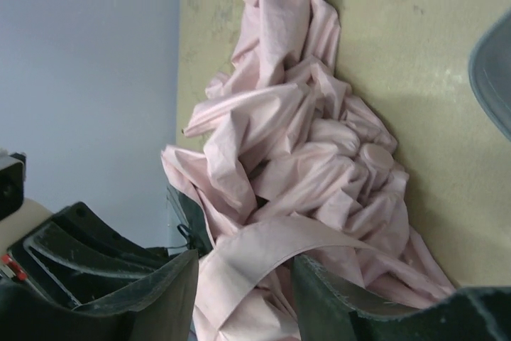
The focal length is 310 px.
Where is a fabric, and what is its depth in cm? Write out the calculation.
Position in the image: (294, 180)
Endpoints: (182, 192), (394, 139)
Size in the image = √((394 - 182)² + (192 - 139)²) = 219 px
Real size ≈ 15.5 cm
Distance from the camera = focal length × real size / size in the image = 310 × 15.5 / 219 = 21.9 cm
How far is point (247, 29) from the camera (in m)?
0.339
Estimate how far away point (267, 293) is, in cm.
16.0
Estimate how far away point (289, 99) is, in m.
0.185
